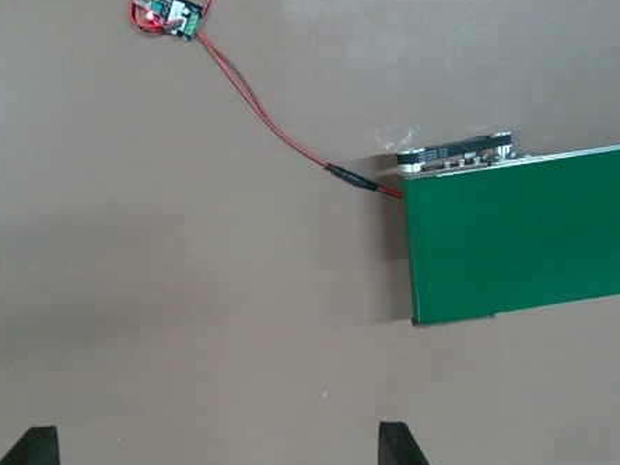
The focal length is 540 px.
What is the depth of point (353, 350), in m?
0.627
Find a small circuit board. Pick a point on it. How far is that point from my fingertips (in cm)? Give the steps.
Where the fingertips would meet: pixel (222, 437), depth ~ 16.4 cm
Small circuit board: pixel (178, 14), depth ~ 53.0 cm
Forward = object depth - fingertip depth = 53.0 - 16.4 = 36.6 cm
Right of the fingertips ~ -6.6 cm
Down from the fingertips ~ -27.5 cm
Distance = sqrt(forward**2 + right**2 + down**2) = sqrt(36.6**2 + (-6.6)**2 + (-27.5)**2) = 46.3 cm
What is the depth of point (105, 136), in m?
0.564
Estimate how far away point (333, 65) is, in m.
0.554
